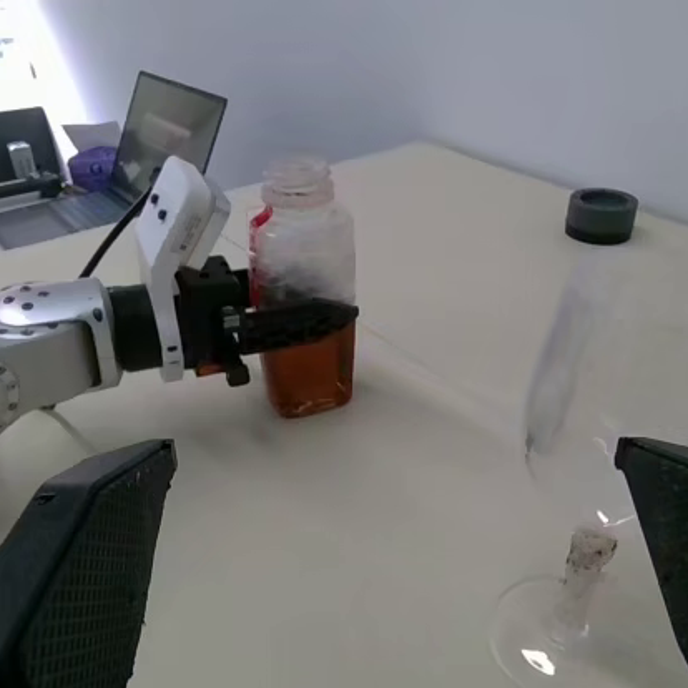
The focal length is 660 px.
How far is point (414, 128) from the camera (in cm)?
84.4
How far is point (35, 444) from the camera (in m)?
0.389
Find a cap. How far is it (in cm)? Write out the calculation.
Location: (602, 215)
Edges: (569, 211), (633, 222)
Span in the image = sqrt((633 - 569)**2 + (222 - 211)**2) = 65 px
Physical span ~ 5.6 cm
Distance from the camera = focal length * physical span / span in the image = 660 * 5.6 / 65 = 56.9 cm
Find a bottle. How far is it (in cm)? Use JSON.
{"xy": [303, 231], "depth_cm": 34.3}
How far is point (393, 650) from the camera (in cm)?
27.8
